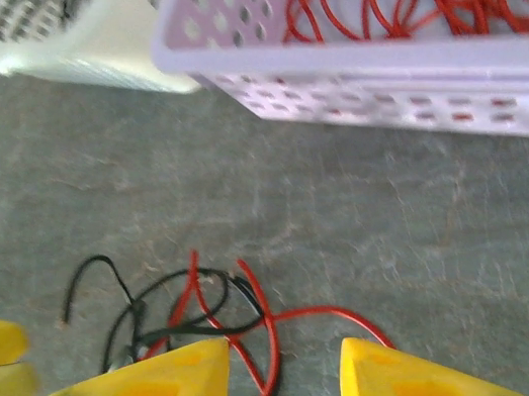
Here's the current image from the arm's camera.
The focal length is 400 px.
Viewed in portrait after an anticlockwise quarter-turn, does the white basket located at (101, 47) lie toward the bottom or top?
bottom
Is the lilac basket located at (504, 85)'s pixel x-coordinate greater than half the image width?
yes
